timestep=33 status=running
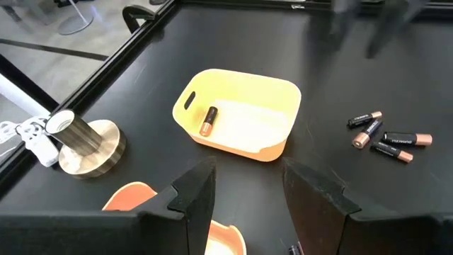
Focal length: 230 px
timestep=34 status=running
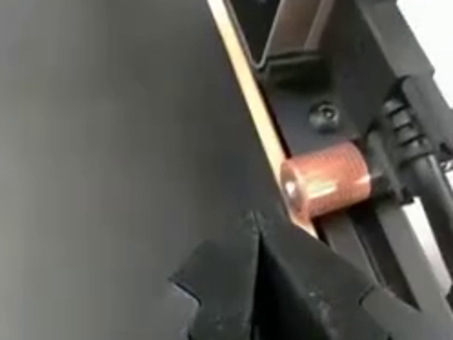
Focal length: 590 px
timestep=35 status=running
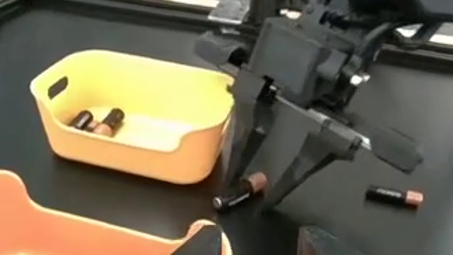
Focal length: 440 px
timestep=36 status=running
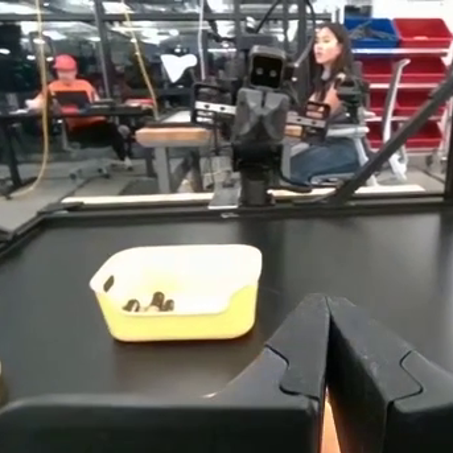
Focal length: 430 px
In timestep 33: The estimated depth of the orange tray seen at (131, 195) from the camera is 26.6 cm.
